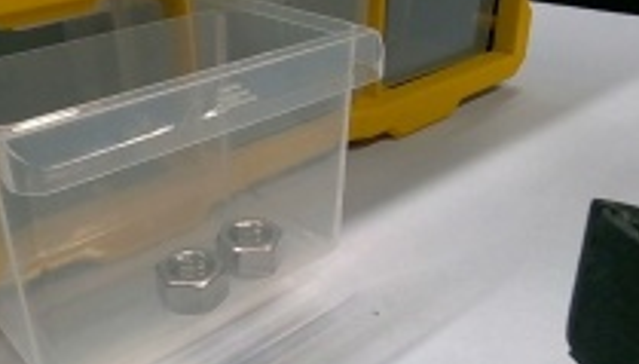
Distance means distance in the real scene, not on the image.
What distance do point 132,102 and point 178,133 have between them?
15mm

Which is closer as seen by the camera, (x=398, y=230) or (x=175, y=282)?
(x=175, y=282)

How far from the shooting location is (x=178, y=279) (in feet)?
0.66

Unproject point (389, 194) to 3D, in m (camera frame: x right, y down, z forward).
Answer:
(0.032, 0.006, 0.331)

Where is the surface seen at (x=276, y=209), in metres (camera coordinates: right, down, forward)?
(-0.015, 0.009, 0.224)

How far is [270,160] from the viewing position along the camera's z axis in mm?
211

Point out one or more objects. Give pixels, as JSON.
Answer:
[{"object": "clear drawer", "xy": [145, 175]}]

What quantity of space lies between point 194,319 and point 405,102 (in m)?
0.20

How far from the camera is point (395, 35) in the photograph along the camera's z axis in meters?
0.38

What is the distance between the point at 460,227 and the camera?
0.30m

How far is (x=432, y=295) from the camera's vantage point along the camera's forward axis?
26.0cm

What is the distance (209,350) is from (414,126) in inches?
8.20

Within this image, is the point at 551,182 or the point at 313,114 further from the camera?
the point at 551,182

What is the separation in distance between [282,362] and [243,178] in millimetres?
64

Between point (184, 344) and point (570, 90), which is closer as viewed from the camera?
point (184, 344)

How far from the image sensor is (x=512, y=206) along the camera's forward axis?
1.054 ft

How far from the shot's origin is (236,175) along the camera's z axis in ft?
0.67

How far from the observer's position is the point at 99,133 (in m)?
0.15
